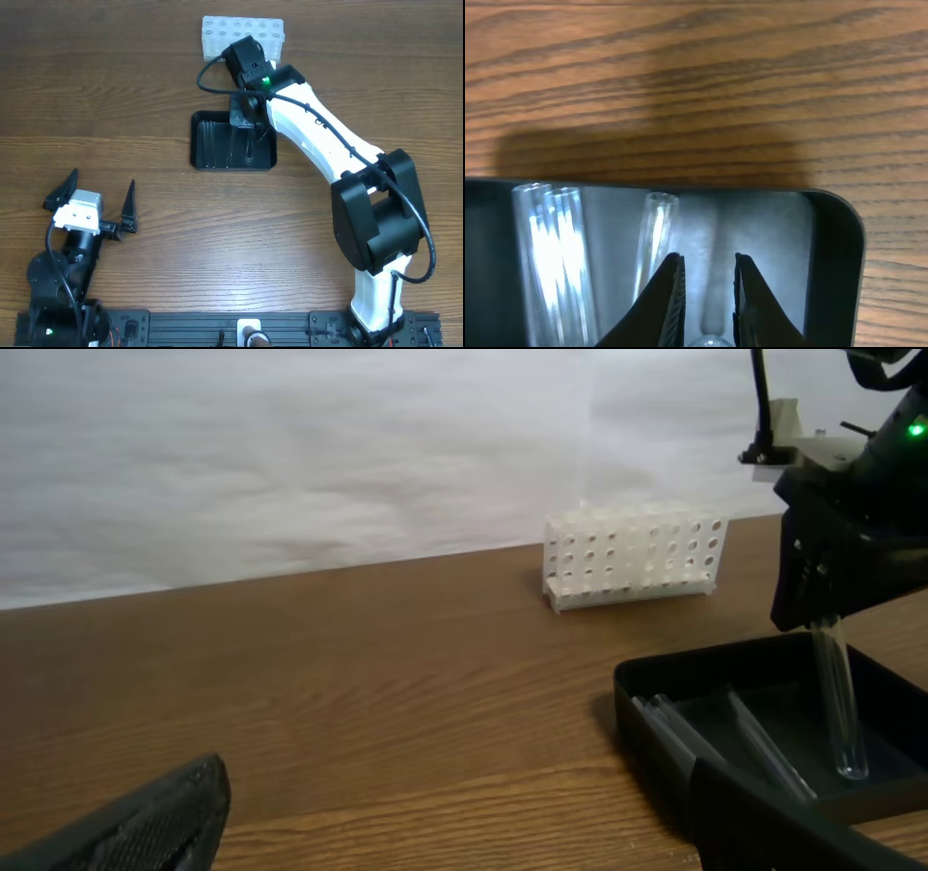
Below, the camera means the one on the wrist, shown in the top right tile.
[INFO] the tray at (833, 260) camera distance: 146 mm
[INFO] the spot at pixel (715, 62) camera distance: 160 mm
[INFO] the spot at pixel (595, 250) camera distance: 182 mm
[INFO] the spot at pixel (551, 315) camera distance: 189 mm
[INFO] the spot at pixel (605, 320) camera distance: 188 mm
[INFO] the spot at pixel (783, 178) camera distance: 164 mm
